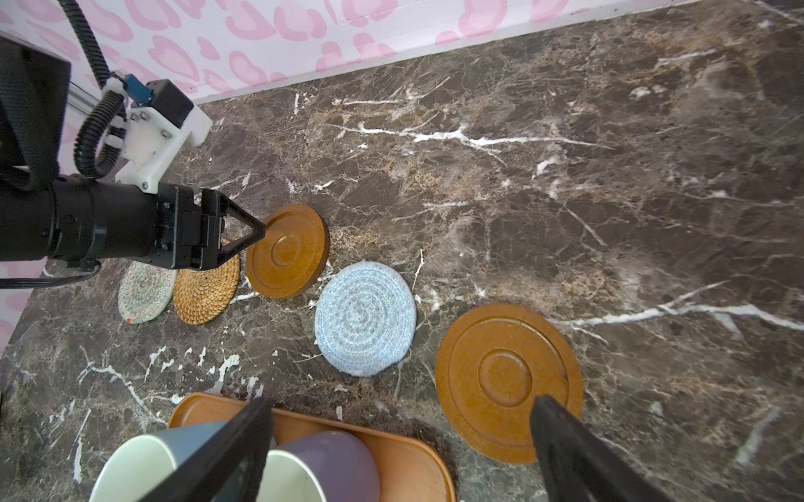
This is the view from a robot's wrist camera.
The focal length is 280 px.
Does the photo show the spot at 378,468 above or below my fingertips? below
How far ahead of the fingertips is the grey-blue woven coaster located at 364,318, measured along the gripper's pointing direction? 160 millimeters
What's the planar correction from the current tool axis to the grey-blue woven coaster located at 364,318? left: 32 millimeters, then down: 93 millimeters
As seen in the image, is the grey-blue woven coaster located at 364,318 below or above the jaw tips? above
